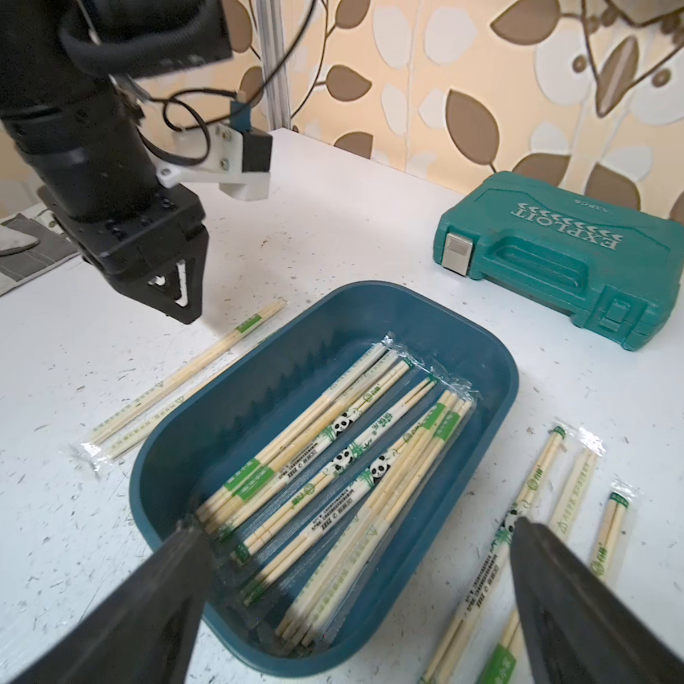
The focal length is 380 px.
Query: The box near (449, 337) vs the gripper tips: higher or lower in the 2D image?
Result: higher
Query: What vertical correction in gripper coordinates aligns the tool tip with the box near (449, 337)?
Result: down: 0.059 metres
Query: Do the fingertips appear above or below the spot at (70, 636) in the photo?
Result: above
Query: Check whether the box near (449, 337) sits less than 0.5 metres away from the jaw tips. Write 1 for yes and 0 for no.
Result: 1
